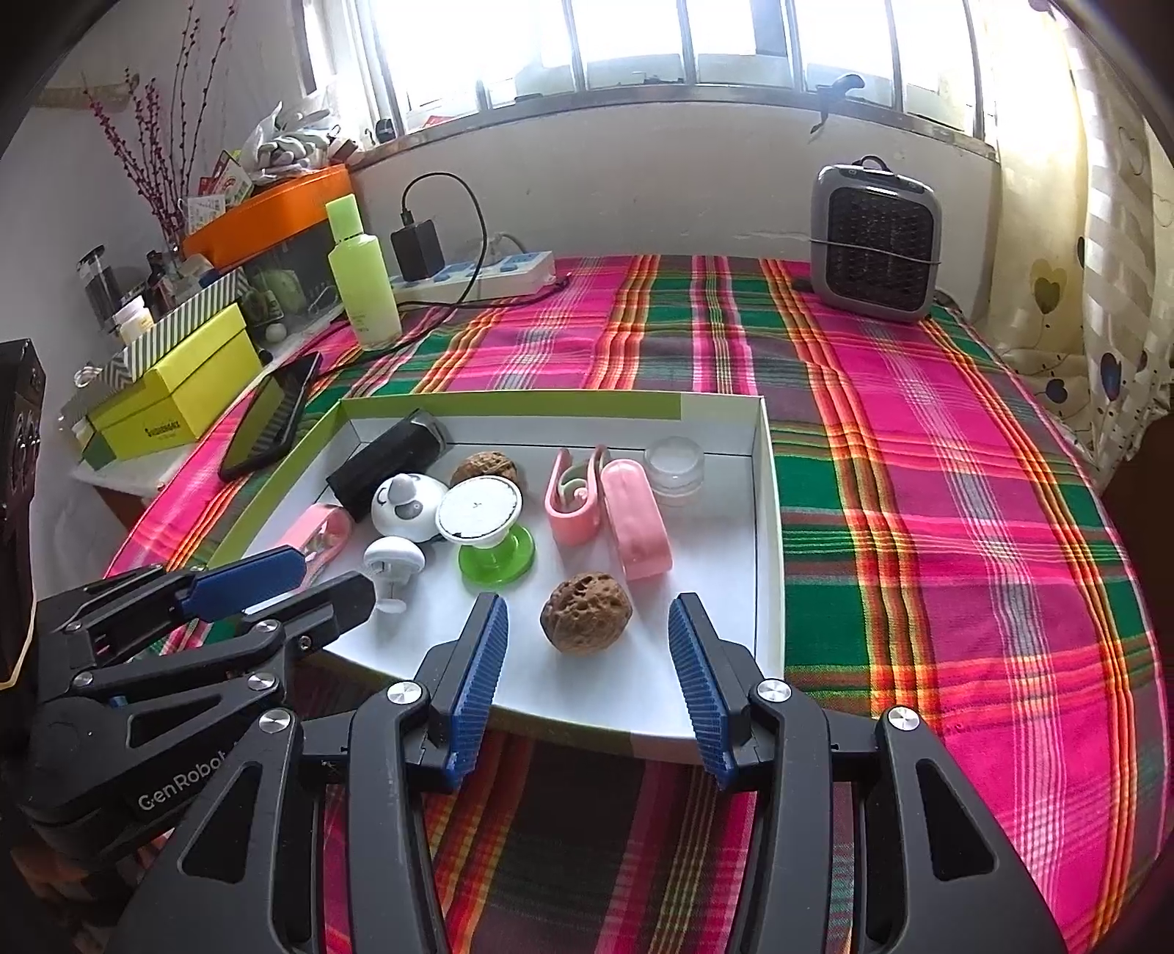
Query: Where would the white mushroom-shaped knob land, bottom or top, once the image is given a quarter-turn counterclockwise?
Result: Bottom.
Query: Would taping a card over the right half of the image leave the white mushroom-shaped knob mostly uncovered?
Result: Yes.
